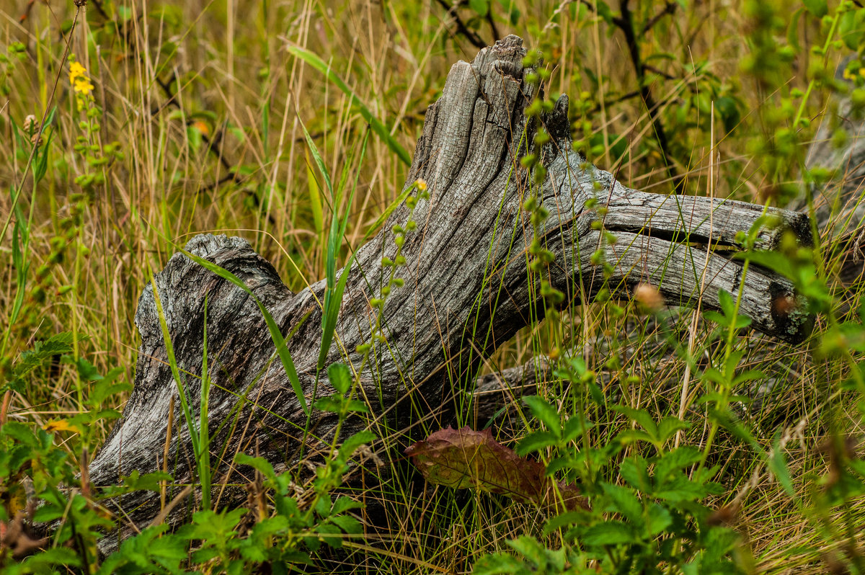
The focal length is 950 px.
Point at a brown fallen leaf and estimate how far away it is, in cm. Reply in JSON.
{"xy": [489, 470], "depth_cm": 65.5}
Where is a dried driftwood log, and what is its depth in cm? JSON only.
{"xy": [432, 295], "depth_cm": 69.9}
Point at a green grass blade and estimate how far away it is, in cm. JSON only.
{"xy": [203, 420], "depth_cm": 60.4}
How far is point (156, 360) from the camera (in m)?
0.724
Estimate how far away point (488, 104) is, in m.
0.709
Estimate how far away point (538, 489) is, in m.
0.647
